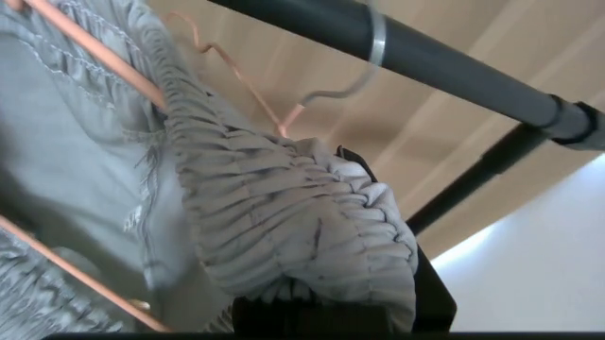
Q: From where this photo was taken, how far away is the point at x=260, y=62 (cm)? Answer in a sentence.
A: It's roughly 40.1 cm from the lens.
Q: please estimate depth for the point at x=402, y=113
(in cm) Answer in a sentence.
A: It's roughly 54.8 cm from the lens.
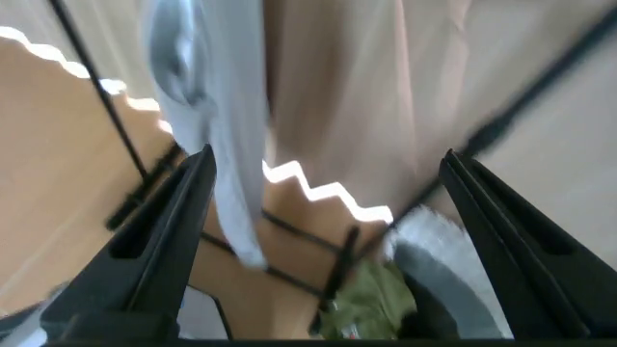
Q: From where this photo was taken, how far away is the point at x=511, y=119 (cm)? Answer in a sentence.
A: It's roughly 63.3 cm from the lens.
Q: please estimate depth for the point at x=330, y=280
(in cm) Answer in a sentence.
A: It's roughly 101.5 cm from the lens.
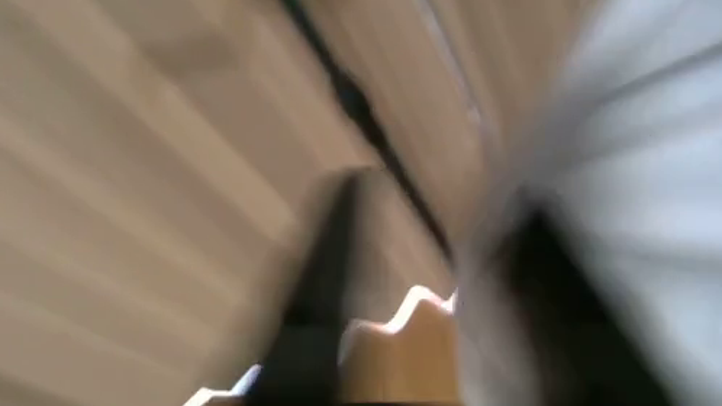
Q: From where this photo was taken, how far away is the point at x=395, y=305 (cm)? Answer in a sentence.
A: It's roughly 115.9 cm from the lens.
Q: please estimate depth for the point at x=382, y=63
(in cm) Answer in a sentence.
A: It's roughly 72.0 cm from the lens.
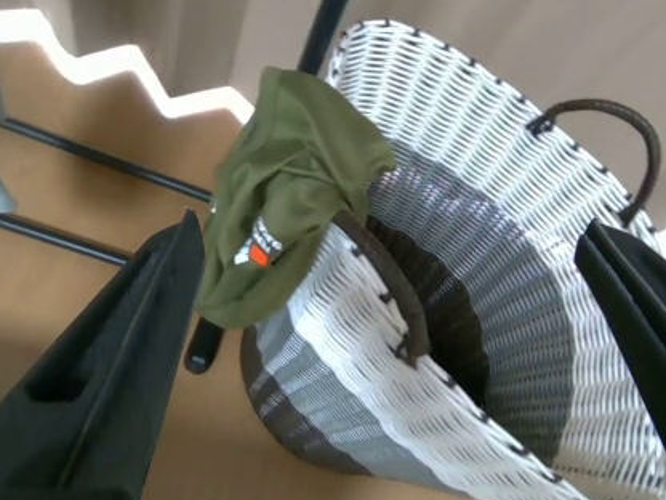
Q: From where this photo was taken, how far away is the point at x=237, y=108 (cm)? Answer in a sentence.
A: It's roughly 89.6 cm from the lens.
Q: please estimate depth for the point at x=634, y=28
(in cm) Answer in a sentence.
A: It's roughly 69.6 cm from the lens.
